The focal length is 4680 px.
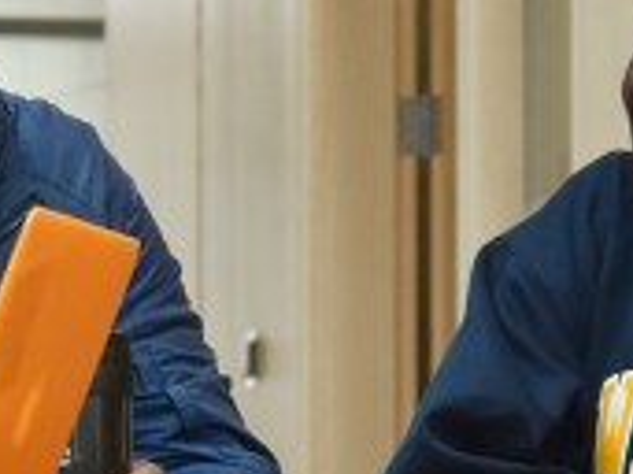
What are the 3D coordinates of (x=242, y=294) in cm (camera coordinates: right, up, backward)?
(-11, -9, -710)

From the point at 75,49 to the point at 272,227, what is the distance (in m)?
4.71

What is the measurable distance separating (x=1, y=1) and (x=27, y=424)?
9269 millimetres

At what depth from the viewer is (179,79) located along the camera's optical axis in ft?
24.5

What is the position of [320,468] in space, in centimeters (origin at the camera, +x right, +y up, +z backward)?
(1, -33, -663)

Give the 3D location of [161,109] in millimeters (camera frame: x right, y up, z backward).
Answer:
(-252, 207, -7586)

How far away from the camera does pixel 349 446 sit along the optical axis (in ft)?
21.7

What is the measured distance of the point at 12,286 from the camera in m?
2.19

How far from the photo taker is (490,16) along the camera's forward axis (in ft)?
19.8

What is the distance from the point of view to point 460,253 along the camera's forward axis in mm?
6253

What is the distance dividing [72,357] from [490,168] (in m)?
3.80

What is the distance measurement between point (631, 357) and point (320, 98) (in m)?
3.97

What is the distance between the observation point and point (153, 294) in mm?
2823

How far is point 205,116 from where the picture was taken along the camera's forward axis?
7303mm

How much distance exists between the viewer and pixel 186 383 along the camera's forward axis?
2817 millimetres

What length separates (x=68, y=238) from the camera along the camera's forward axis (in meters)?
2.23
